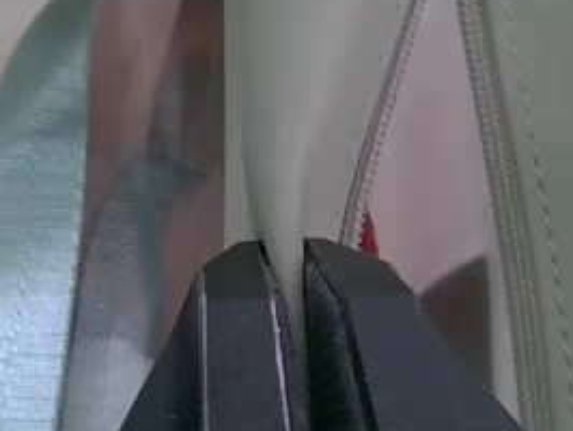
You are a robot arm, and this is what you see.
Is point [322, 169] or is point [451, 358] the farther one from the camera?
point [322, 169]

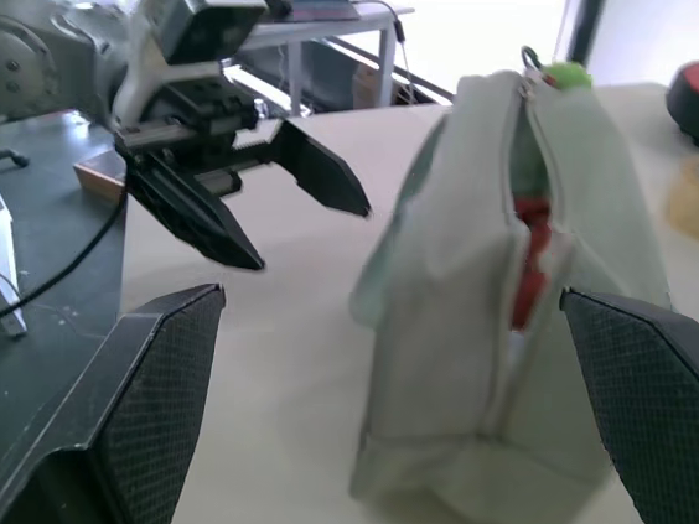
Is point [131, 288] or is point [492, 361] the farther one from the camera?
point [131, 288]

